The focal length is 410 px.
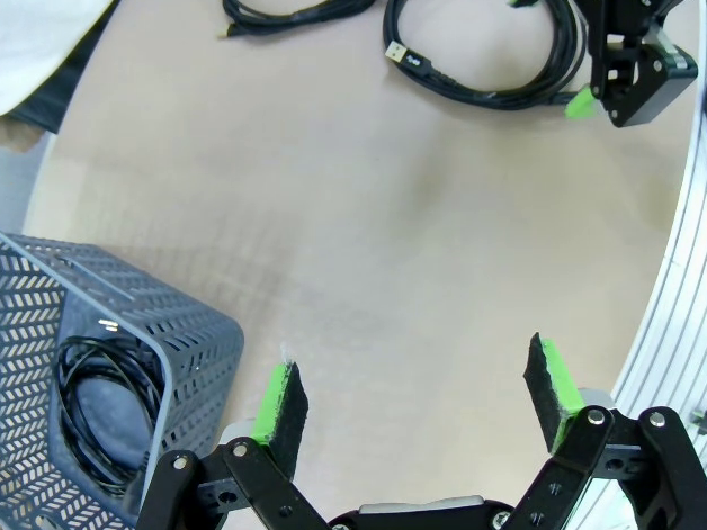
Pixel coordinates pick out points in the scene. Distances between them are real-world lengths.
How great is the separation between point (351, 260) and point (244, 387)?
5.43 inches

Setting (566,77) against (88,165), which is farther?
(88,165)

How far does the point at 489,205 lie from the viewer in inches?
11.59

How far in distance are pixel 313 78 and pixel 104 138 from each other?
0.22m

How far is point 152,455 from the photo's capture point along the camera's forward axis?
0.20m

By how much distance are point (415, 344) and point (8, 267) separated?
1.148 ft

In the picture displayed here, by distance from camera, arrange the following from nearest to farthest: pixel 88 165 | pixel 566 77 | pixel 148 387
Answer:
1. pixel 566 77
2. pixel 148 387
3. pixel 88 165

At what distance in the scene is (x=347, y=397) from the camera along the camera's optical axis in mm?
309

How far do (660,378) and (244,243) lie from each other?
510 mm

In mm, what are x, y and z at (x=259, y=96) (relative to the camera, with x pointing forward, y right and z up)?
(317, -79, 142)

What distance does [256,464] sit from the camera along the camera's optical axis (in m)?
0.09

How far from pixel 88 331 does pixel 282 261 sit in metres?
0.21

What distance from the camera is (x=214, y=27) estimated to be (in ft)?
1.06

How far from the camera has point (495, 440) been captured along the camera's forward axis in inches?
11.58

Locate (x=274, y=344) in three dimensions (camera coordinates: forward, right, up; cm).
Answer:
(31.6, -6.3, -6.3)

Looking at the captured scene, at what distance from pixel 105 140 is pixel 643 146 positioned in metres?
0.50

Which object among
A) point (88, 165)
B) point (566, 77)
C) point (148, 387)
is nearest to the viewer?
point (566, 77)

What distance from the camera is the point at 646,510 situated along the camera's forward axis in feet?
0.23

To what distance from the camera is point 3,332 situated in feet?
0.88

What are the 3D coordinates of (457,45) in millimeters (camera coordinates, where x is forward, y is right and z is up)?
(295, 86, 181)

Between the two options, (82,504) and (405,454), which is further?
(82,504)

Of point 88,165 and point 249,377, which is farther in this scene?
point 88,165

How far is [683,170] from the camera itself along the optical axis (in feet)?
0.89
